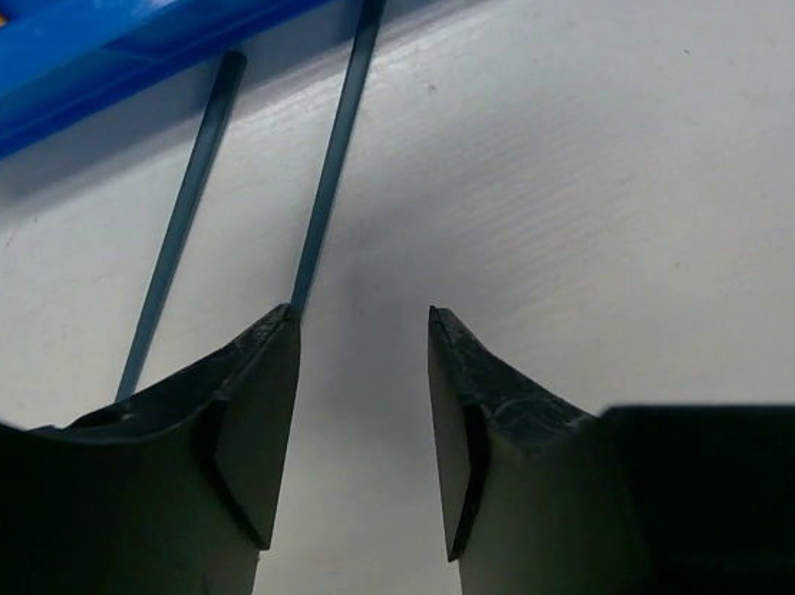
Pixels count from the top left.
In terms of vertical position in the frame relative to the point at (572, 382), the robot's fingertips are further up.
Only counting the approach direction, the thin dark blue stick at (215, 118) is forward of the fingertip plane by 7 centimetres.
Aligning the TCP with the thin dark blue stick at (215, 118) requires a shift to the left.
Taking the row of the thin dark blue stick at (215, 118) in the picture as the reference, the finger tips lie below it.
